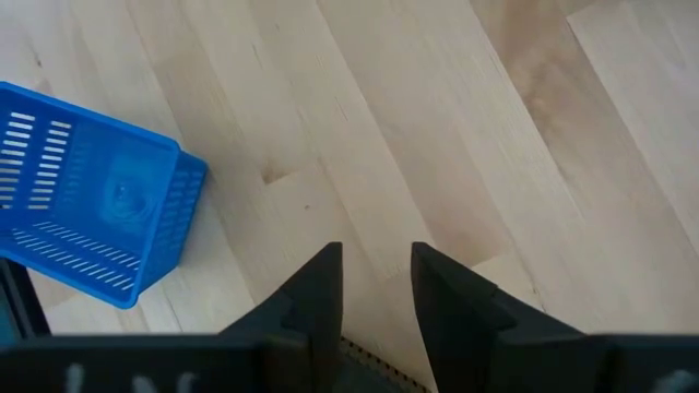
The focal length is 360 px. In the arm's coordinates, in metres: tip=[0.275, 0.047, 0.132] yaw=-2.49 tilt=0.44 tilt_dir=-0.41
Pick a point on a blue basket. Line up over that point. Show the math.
Blue basket: at (103, 181)
Going straight down, the gripper lands at: (410, 228)
Offset right in the image ≈ -0.254 m
Offset up in the image ≈ 0.036 m
Image right, in the arm's axes = (cos(yaw), sin(yaw)) = (cos(-2.49), sin(-2.49)) = (-0.795, -0.606)
Image up, in the arm's axes = (-sin(yaw), cos(yaw)) = (0.606, -0.795)
Move = offset right × image right + offset up × image up = -0.254 × (-0.795, -0.606) + 0.036 × (0.606, -0.795) = (0.224, 0.125) m
Target = tip + move = (0.275, 0.047) + (0.224, 0.125) = (0.499, 0.172) m
Distance to move = √(0.224² + 0.125²) = 0.257 m
Already lined up (within 0.02 m)? 0.257 ≥ 0.02, so no
